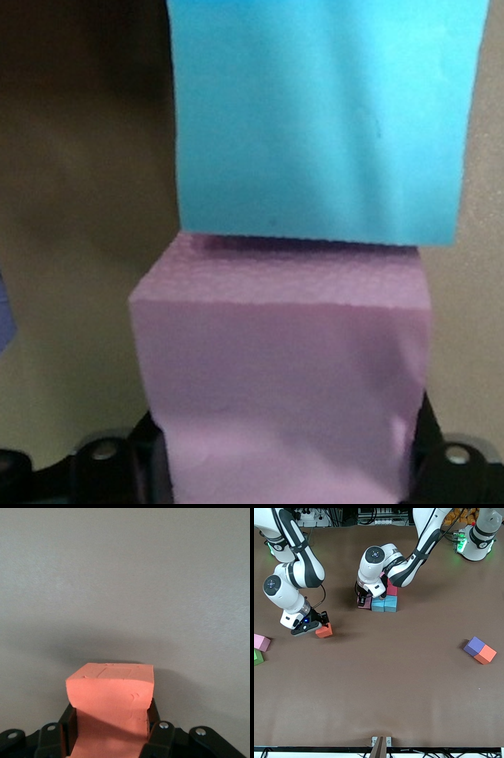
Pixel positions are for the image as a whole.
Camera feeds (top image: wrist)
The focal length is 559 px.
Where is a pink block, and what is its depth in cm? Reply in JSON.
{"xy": [286, 375], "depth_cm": 11.3}
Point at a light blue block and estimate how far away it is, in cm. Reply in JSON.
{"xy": [322, 88], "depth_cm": 10.5}
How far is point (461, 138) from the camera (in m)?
0.11
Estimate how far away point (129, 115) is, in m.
0.17
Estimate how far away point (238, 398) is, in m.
0.12
